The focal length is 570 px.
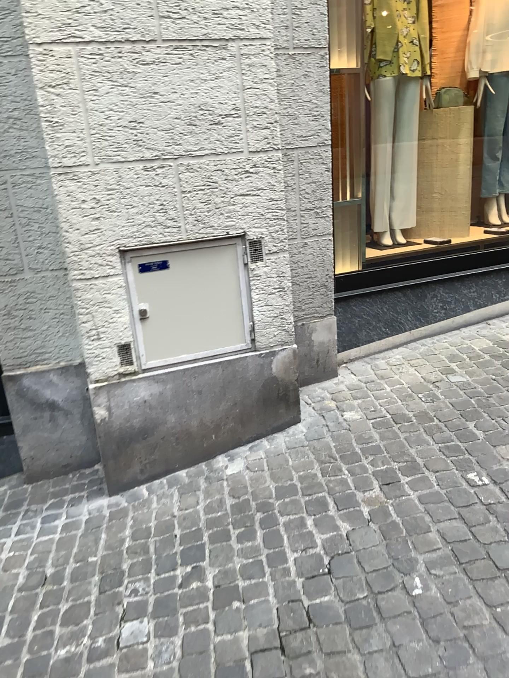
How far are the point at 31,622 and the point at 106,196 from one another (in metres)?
1.58

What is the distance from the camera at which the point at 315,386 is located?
121 inches

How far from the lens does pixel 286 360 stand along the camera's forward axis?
268 centimetres

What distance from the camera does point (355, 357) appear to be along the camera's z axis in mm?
3281

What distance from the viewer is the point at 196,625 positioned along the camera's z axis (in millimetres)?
1783

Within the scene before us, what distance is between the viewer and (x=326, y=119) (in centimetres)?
282

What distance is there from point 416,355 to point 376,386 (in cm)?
45

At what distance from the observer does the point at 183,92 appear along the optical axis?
7.43 feet

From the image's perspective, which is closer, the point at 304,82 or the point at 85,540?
the point at 85,540

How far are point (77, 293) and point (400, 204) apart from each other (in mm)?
2378

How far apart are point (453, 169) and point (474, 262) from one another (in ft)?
2.58

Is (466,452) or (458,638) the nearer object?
(458,638)

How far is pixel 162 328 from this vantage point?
2475mm

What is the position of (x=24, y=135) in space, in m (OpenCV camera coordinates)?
(-0.96, -0.82, 2.35)

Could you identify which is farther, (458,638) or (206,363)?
(206,363)

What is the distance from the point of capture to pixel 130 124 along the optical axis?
223cm

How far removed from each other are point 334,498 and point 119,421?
0.99 metres

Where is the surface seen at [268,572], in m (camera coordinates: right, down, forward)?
(0.05, 0.82, 1.93)

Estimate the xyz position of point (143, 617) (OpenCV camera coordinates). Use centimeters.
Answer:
(-36, 94, 186)

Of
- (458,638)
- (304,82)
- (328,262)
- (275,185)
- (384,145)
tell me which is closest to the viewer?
(458,638)

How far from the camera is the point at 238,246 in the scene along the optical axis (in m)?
2.50

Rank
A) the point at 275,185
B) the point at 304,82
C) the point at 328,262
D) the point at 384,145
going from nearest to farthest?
the point at 275,185, the point at 304,82, the point at 328,262, the point at 384,145

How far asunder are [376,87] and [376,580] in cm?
287
